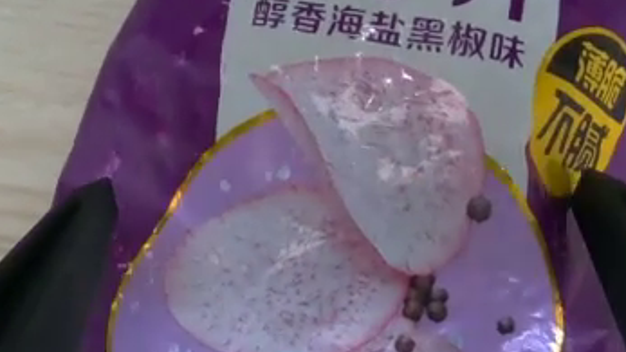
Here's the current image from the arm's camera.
Q1. The spot at pixel (8, 186): more than 0.1 m from the lens or not? Reply YES or NO.
A1. YES

Q2. What's the depth of the spot at pixel (15, 22) in this frame? I need it in meters.
A2. Around 0.208 m

Q3. Estimate how far from the lens the spot at pixel (15, 40) is. I need it in meters.
A3. Around 0.207 m

Q4. Between the spot at pixel (15, 40) and the spot at pixel (0, 6), what's the distance? I need it in meters.
A4. Around 0.014 m

